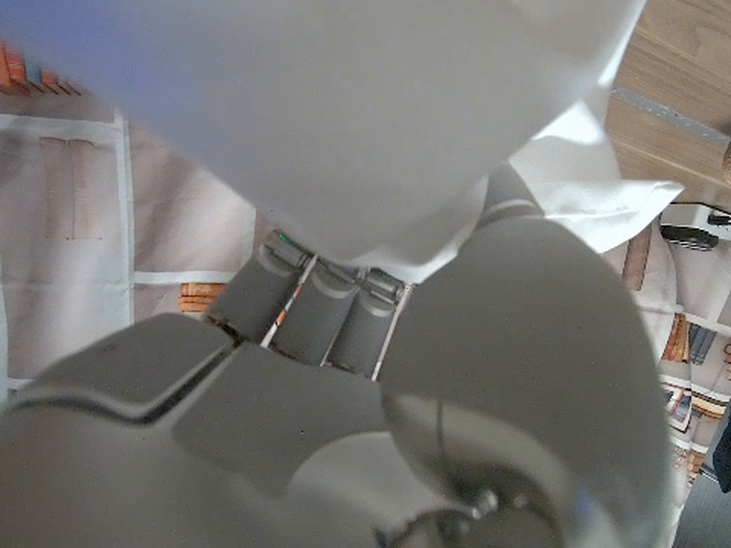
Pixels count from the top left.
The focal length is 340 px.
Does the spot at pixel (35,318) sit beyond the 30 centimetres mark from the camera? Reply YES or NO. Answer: YES
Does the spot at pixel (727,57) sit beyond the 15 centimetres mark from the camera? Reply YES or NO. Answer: YES
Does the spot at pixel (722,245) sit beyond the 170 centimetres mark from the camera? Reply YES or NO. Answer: NO
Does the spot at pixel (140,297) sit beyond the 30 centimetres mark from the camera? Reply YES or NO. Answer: YES
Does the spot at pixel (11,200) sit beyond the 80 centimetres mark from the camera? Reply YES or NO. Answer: NO
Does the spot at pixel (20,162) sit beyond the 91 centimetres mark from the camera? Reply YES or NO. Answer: NO
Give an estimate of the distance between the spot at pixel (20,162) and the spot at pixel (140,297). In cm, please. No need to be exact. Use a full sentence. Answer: The distance separating the spot at pixel (20,162) and the spot at pixel (140,297) is roughly 22 centimetres.
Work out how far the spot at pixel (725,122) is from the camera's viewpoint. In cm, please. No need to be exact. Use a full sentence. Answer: The depth of the spot at pixel (725,122) is 36 centimetres.
